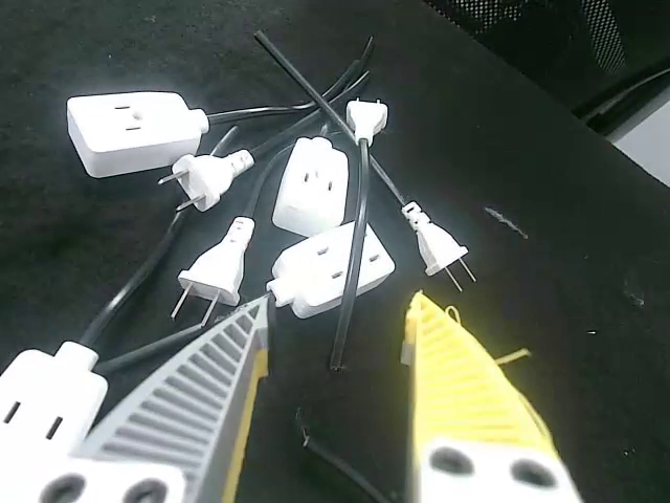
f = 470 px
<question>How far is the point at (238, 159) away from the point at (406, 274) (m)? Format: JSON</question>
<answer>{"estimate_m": 0.100}</answer>
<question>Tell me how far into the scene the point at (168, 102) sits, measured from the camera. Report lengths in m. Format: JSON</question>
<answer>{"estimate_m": 0.214}</answer>
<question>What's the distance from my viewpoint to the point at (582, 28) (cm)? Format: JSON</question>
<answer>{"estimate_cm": 48.9}</answer>
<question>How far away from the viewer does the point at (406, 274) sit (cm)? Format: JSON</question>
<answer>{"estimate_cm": 23.9}</answer>
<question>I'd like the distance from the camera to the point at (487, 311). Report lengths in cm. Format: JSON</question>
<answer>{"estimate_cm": 24.7}</answer>
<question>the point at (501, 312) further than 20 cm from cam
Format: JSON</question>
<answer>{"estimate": true}</answer>
